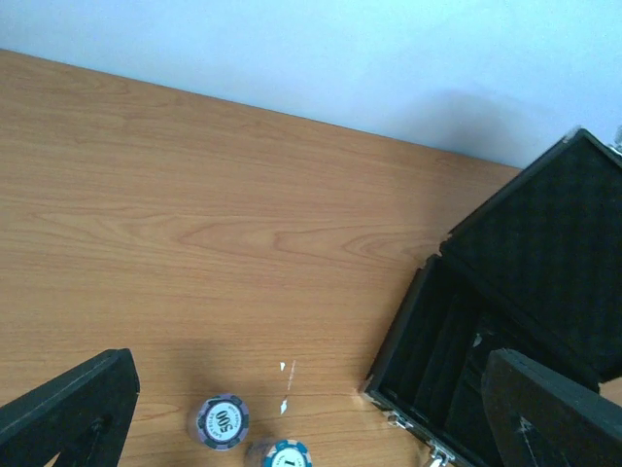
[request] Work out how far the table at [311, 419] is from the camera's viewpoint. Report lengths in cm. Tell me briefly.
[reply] From where the picture was taken, the table at [311, 419] is about 38.2cm away.
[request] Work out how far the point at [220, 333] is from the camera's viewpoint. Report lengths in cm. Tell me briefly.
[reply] The camera is separated from the point at [220, 333] by 38.2cm.
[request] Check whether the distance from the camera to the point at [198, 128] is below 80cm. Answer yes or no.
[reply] Yes.
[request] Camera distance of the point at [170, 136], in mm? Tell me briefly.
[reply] Seen from the camera, the point at [170, 136] lies at a depth of 454mm.
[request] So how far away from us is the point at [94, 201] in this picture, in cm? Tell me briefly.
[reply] The distance between the lens and the point at [94, 201] is 38.7cm.
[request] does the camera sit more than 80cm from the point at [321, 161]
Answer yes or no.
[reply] No.
